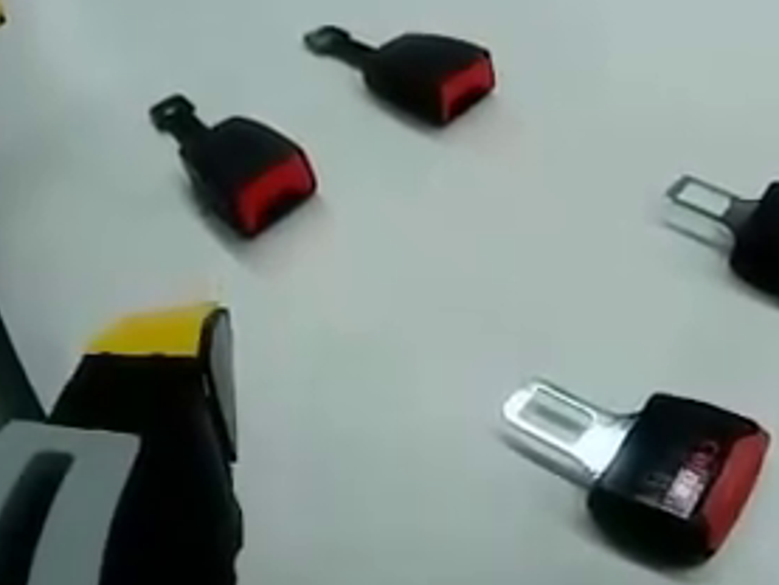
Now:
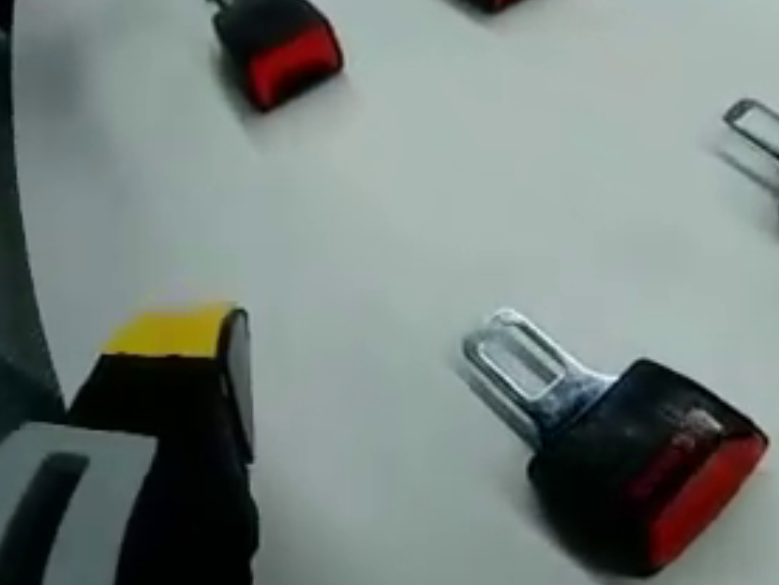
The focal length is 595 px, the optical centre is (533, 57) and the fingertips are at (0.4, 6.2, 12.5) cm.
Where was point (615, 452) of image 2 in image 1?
[652, 471]
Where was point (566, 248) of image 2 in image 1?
[560, 321]
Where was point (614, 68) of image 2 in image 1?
[560, 163]
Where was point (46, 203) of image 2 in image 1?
[35, 329]
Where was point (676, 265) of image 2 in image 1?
[653, 320]
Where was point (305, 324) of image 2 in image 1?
[349, 420]
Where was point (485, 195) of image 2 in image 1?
[478, 288]
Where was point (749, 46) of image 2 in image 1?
[672, 128]
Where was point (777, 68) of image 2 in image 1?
[700, 144]
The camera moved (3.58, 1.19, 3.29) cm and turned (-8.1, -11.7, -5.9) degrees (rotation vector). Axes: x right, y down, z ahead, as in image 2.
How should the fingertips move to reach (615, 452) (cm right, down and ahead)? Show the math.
Match in image 1: (652, 471)
Lens distortion: large, but it has little effect on this depth
Corrected for the turn = (652, 471) rotated by (8.1, 11.7, 5.9) degrees = (730, 390)
Disparity in x = 730 − 615 = 115 px
Pixels from centre = 730 − 533 = 197 px
Depth = (focal length × move right − pixels from centre × move ahead) ÷ disparity = (595 × 3.58 − 197 × 3.29) ÷ 115 = (2130.1 − 648.13) ÷ 115 = 1481.97 ÷ 115 = 12.9 cm
Right of the camera ≈ 2.1 cm
Down from the camera ≈ 10.3 cm
Offset = (right, down, depth) − fingertips = (2.1, 10.3, 12.9) − (0.4, 6.2, 12.5) = (1.7, 4.1, 0.4) cm
Between the fingers? no
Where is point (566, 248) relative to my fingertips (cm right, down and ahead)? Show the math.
Match in image 1: (560, 321)
Lens distortion: large, but it has little effect on this depth
Corrected for the turn = (560, 321) rotated by (8.1, 11.7, 5.9) degrees = (657, 238)
Disparity in x = 657 − 566 = 91 px
Pixels from centre = 657 − 533 = 124 px
Depth = (focal length × move right − pixels from centre × move ahead) ÷ disparity = (595 × 3.58 − 124 × 3.29) ÷ 91 = (2130.1 − 407.96) ÷ 91 = 1722.14 ÷ 91 = 18.9 cm
Right of the camera ≈ 1.1 cm
Down from the camera ≈ 6.3 cm
Offset = (right, down, depth) − fingertips = (1.1, 6.3, 18.9) − (0.4, 6.2, 12.5) = (0.7, 0.1, 6.4) cm
Between the fingers? no
